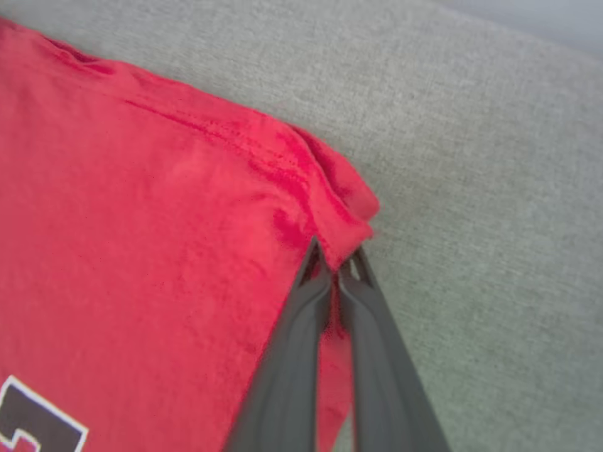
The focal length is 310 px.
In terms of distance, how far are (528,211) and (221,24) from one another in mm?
158

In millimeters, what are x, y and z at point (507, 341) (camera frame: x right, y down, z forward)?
(79, 44, 109)

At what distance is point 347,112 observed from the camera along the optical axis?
5.06 inches

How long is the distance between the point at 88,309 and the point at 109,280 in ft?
0.048

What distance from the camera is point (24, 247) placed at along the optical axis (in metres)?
0.139

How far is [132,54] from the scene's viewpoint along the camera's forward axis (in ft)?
0.486

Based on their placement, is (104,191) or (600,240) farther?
(104,191)

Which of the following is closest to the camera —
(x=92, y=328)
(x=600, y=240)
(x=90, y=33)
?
(x=600, y=240)

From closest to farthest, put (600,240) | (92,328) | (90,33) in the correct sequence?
1. (600,240)
2. (92,328)
3. (90,33)

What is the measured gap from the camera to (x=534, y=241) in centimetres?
11.1

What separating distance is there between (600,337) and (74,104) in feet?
0.802

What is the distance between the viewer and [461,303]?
11.3 centimetres

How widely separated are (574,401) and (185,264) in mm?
162

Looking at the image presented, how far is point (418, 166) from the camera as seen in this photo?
0.121 meters

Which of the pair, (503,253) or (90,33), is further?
(90,33)

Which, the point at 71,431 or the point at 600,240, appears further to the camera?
the point at 71,431

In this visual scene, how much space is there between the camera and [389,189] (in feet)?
0.399

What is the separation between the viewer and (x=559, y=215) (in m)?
0.111

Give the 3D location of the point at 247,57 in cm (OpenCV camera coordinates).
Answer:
(-2.5, -7.6, 13.9)

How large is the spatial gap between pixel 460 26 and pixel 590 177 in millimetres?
86

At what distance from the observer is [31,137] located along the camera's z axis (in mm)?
147

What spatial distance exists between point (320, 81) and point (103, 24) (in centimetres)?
11.3

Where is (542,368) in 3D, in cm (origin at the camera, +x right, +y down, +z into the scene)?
(9.2, 5.5, 10.7)
